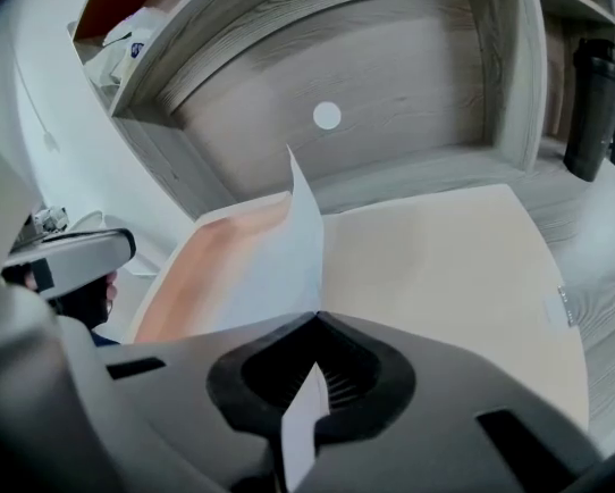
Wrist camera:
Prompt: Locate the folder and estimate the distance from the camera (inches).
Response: (447, 273), 5.0 in

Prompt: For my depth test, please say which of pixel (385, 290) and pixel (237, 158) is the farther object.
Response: Pixel (237, 158)

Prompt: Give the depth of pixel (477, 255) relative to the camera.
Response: Around 4.7 in

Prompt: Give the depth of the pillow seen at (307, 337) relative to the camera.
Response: Not in frame

